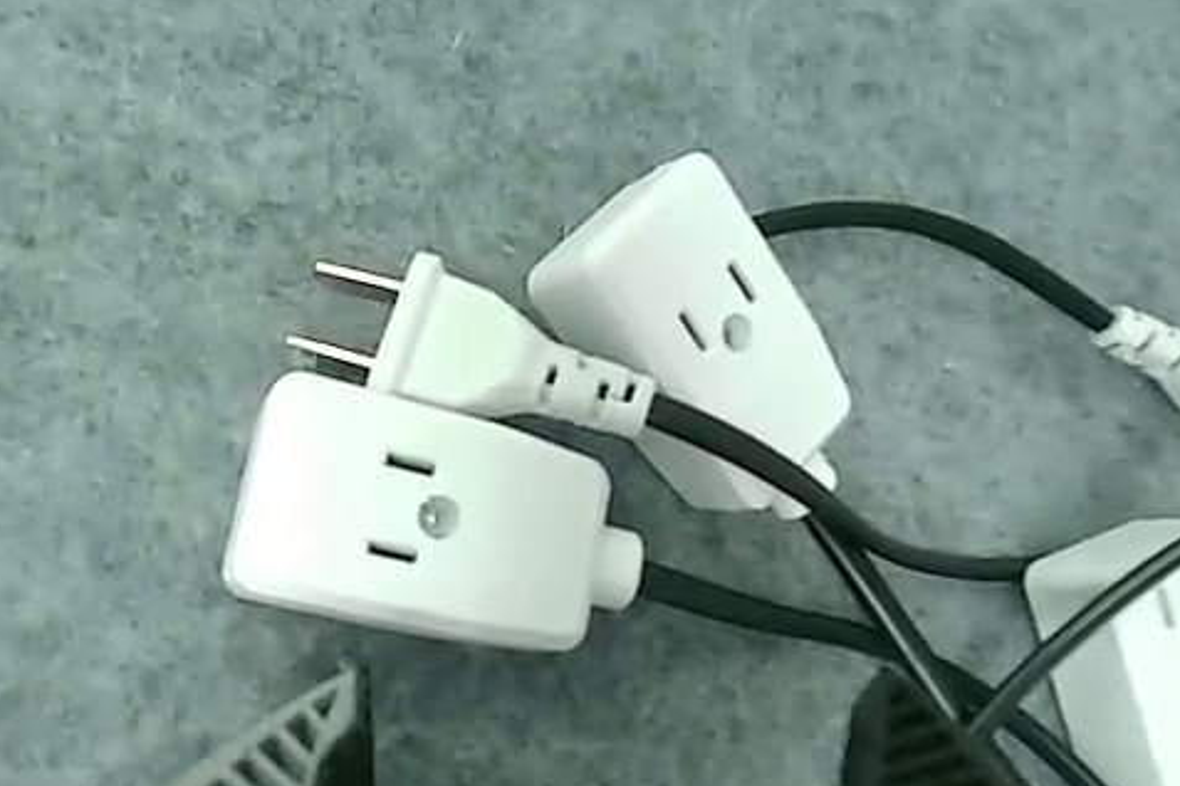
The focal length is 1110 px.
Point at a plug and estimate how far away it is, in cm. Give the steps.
Location: (392, 512)
Edge pixels: (243, 477), (640, 571)
Size in pixels = sqrt((640 - 243)**2 + (571 - 477)**2) = 408 px
Actual size ~ 5.7 cm
Depth = focal length * actual size / size in pixels = 1110 * 5.7 / 408 = 15.5 cm
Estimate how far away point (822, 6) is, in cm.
21.8
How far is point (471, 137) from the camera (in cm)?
18.7
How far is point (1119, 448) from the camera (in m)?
0.216
